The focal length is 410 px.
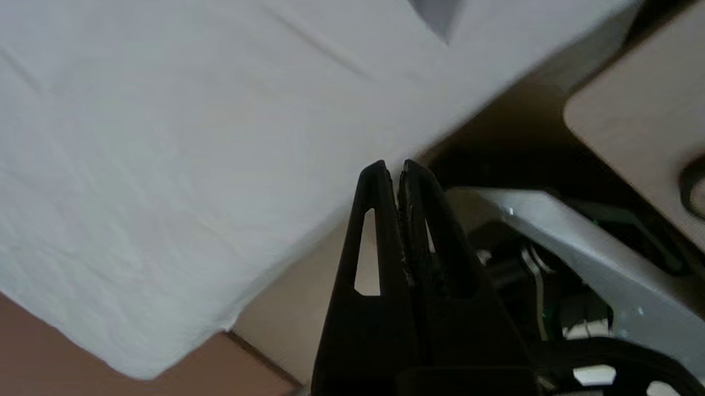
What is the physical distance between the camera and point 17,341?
1.93 m

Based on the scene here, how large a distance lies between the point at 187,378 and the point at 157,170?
6.816 ft

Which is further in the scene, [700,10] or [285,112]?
[285,112]

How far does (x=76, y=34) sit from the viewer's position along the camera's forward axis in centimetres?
38.3

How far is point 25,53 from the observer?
1.425 ft

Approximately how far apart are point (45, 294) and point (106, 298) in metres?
0.35

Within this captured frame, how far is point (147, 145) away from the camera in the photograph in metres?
0.44

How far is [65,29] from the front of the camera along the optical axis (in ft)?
1.26

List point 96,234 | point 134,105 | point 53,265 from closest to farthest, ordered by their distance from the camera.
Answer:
point 134,105 < point 96,234 < point 53,265

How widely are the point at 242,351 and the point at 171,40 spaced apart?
232.7cm

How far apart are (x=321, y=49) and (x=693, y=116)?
0.26 metres

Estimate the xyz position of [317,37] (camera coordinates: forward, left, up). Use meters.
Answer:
(0.285, 0.024, 0.111)

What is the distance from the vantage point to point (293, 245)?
47.1cm

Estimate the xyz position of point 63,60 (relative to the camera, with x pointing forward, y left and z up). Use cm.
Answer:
(41.5, 28.6, 13.6)

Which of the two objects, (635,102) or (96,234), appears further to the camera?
(96,234)

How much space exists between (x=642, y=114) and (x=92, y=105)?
19.85 inches

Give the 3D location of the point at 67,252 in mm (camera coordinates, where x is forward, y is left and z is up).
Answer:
(749, 506, -96)

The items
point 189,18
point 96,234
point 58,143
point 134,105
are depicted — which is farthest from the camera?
point 96,234

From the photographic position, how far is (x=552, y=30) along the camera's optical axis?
0.763 feet

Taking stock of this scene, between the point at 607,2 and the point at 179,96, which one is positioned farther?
the point at 179,96

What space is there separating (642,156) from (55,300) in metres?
1.21

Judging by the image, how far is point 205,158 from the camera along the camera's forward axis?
41.4 centimetres

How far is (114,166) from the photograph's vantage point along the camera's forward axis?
1.606ft
